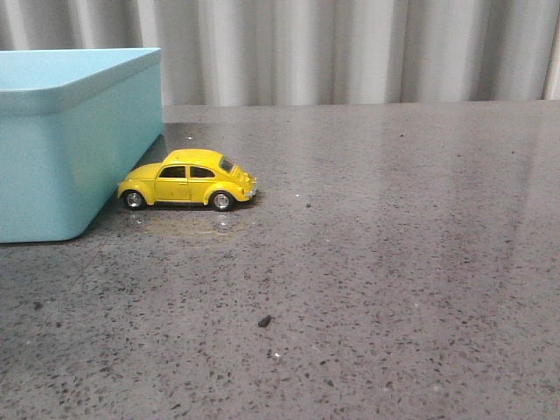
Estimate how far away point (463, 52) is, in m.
0.694
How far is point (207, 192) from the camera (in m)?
0.326
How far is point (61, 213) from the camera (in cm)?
27.8
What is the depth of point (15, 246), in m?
0.282
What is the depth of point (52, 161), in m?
0.262
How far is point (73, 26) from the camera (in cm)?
77.3
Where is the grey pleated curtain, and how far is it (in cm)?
(301, 51), 69.0 cm
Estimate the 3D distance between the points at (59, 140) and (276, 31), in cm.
58.6
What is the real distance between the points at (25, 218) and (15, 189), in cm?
2.0
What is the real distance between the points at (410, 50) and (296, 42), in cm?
22.1
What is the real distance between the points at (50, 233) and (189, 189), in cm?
9.8
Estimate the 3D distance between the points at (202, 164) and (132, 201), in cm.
6.2
